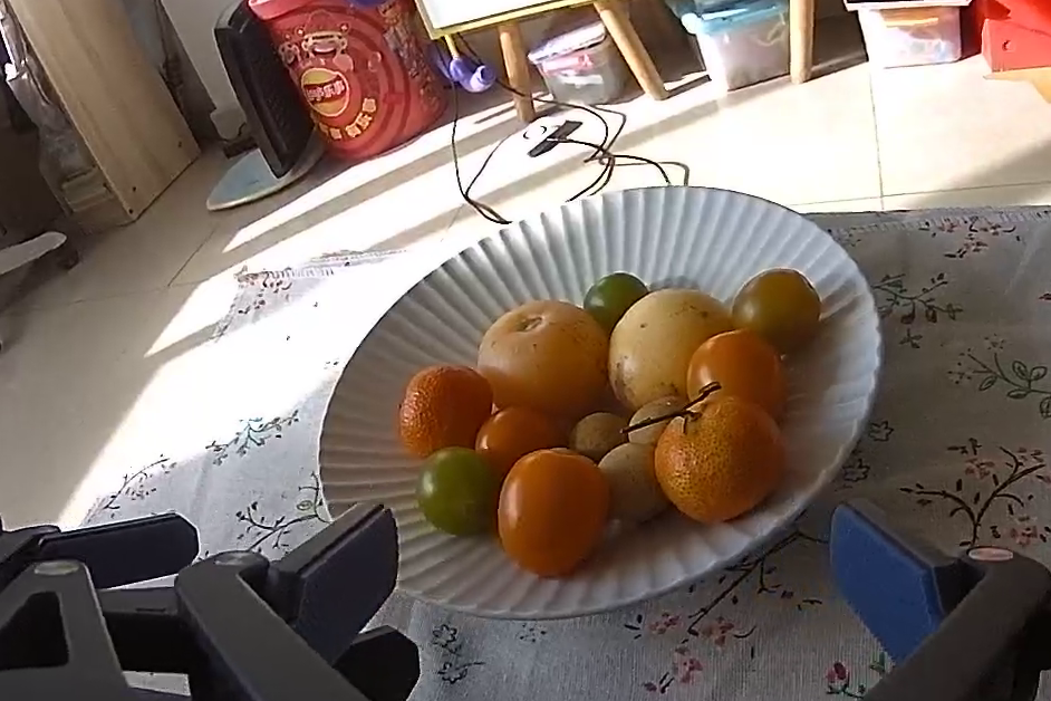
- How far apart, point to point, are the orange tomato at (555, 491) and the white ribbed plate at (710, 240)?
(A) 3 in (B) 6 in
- B
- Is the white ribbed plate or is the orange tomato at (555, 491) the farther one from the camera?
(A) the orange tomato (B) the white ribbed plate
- B
